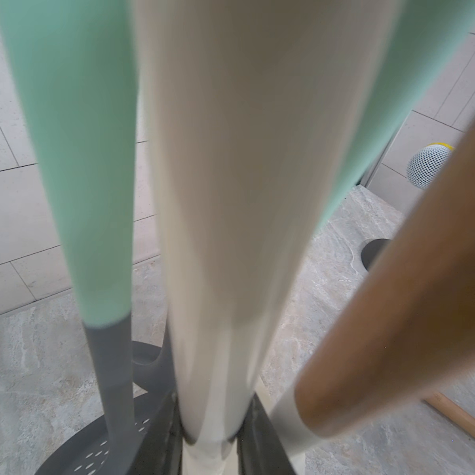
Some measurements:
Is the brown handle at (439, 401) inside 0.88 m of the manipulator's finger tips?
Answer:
Yes.
